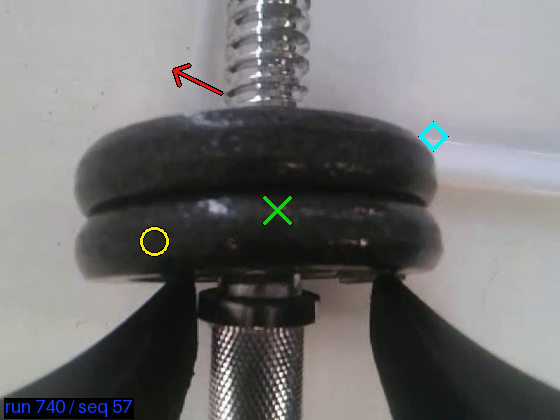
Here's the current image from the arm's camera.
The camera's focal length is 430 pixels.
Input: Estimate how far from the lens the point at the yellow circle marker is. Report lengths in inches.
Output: 3.3 in
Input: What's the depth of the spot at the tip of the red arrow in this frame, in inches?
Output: 6.6 in
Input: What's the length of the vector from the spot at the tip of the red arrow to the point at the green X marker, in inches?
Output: 4.3 in
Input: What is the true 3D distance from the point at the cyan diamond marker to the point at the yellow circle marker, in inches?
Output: 4.7 in
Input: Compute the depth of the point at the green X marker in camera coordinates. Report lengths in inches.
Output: 3.2 in
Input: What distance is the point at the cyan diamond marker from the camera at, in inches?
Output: 6.5 in
